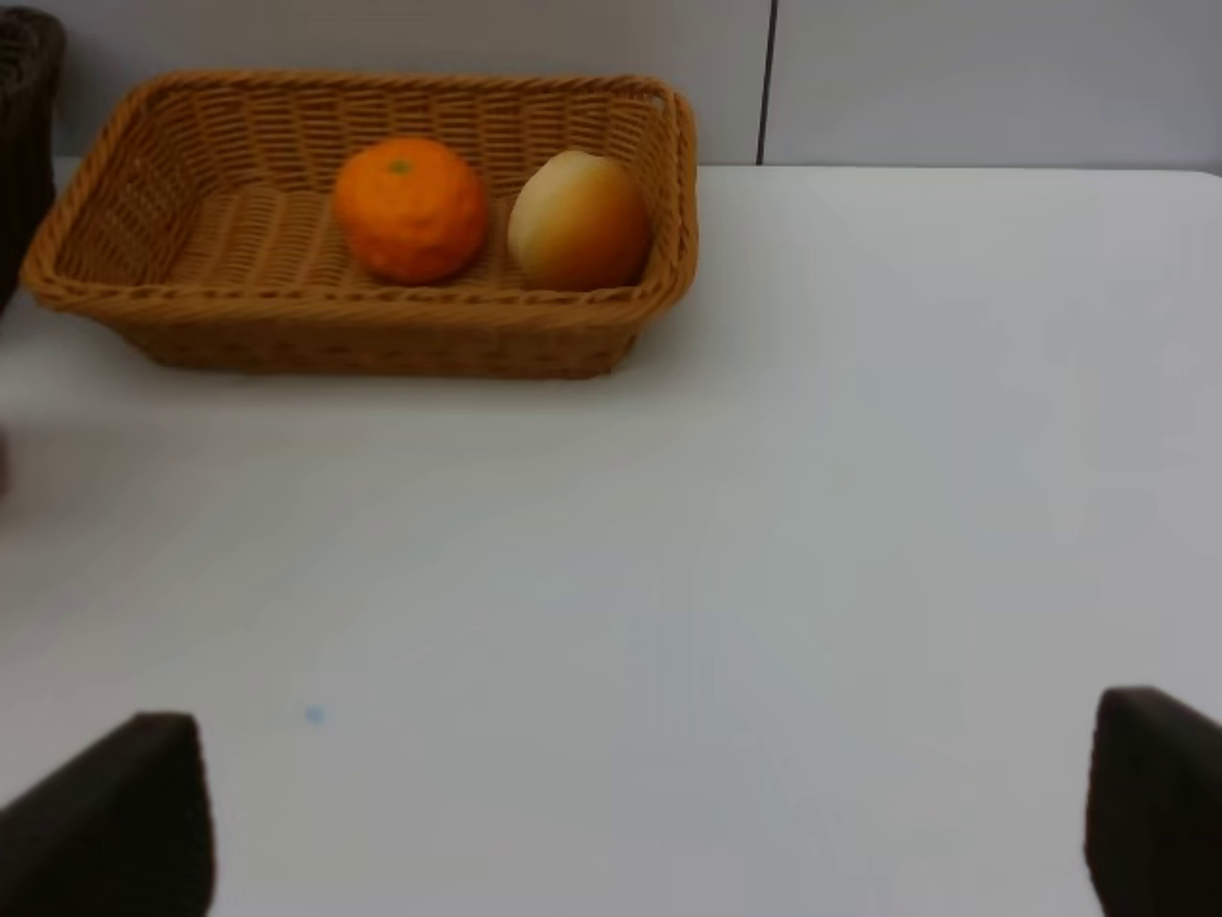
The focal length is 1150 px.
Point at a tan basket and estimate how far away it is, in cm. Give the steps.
Position in the image: (384, 342)
Edges: (47, 218), (698, 229)
Span in the image = √((698 - 47)² + (229 - 218)²) = 651 px
Actual span ≈ 30.1 cm
Distance = focal length · actual span / span in the image = 1150 · 30.1 / 651 = 53.2 cm
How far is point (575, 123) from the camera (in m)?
0.638
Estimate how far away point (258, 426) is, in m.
0.539
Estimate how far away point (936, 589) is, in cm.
46.9
